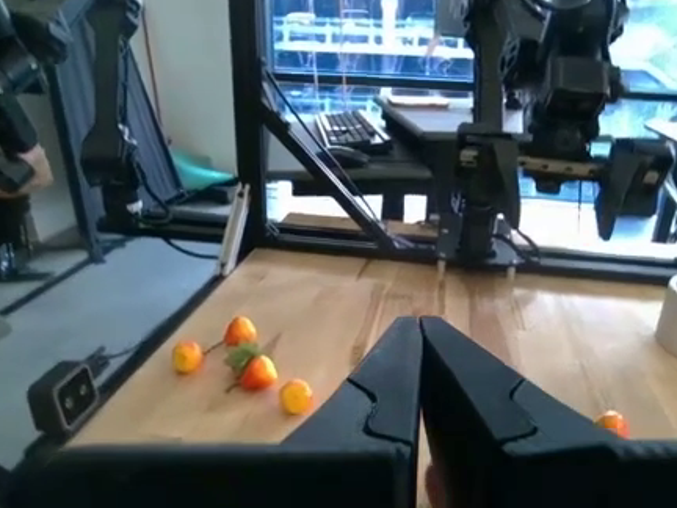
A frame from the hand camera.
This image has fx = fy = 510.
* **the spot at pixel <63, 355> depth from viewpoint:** 1.930 m
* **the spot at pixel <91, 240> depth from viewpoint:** 2.861 m
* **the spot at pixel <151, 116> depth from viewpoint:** 3.300 m
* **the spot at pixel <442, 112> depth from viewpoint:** 1.275 m
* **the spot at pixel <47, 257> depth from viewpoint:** 2.750 m
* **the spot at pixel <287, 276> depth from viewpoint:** 0.753 m
